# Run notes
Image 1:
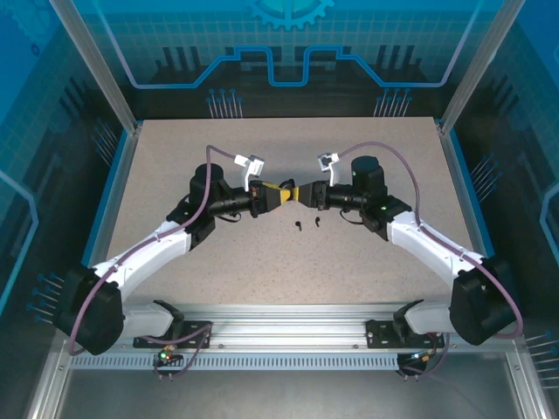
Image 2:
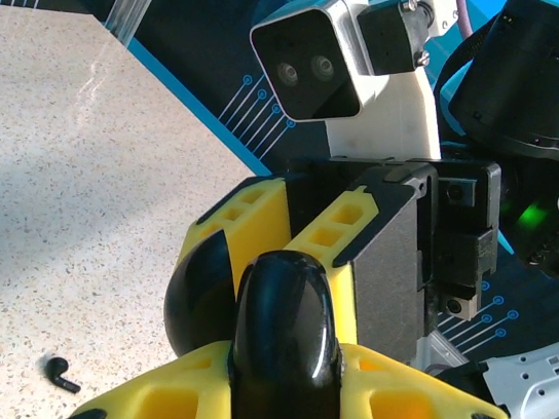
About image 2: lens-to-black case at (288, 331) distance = 71mm
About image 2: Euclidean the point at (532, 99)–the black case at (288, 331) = 166mm
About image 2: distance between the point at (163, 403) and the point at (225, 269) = 44mm
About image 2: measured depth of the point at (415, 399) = 67mm
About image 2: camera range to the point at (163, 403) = 68mm
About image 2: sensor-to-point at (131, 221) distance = 452mm
